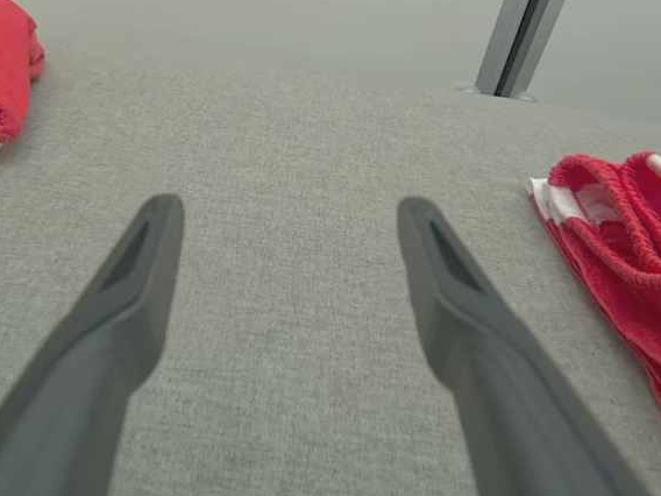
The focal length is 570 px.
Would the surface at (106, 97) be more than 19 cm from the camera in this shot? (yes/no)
yes
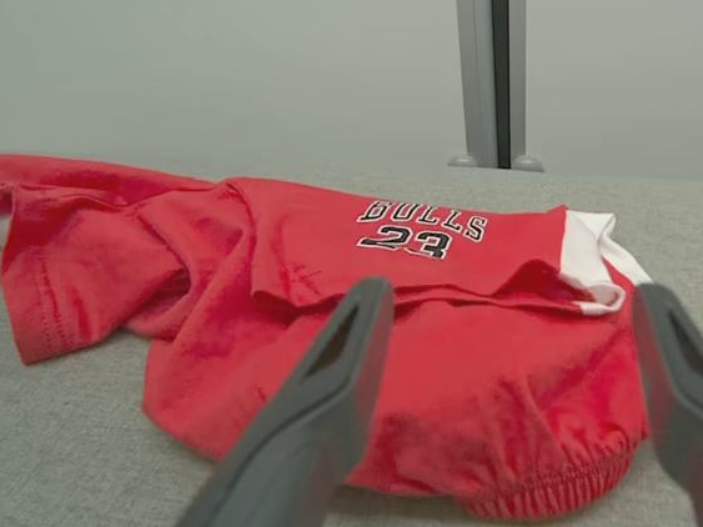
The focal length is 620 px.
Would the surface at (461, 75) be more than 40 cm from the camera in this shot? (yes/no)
yes
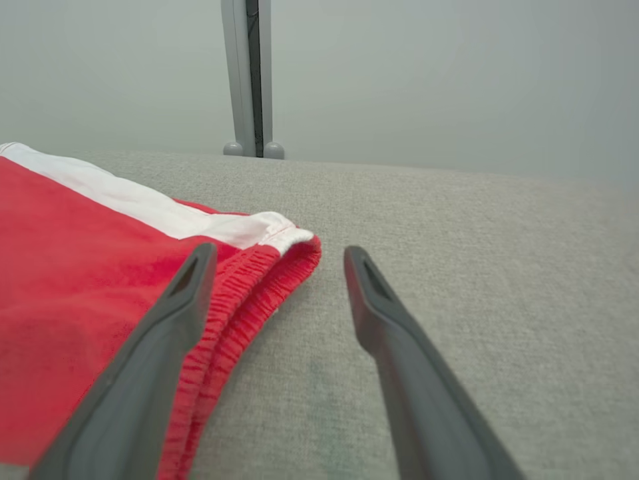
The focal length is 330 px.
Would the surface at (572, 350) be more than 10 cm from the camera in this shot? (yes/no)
yes
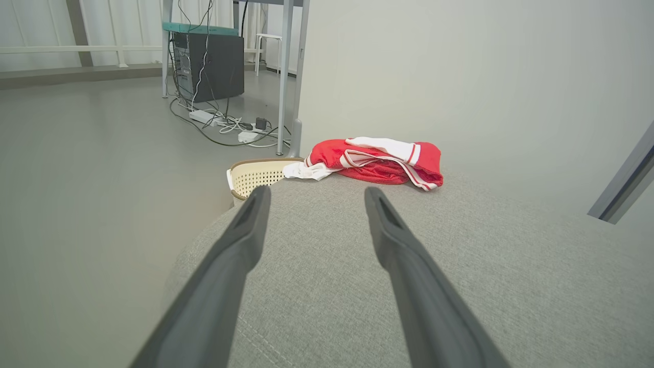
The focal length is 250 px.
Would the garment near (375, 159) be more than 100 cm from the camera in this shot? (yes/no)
no
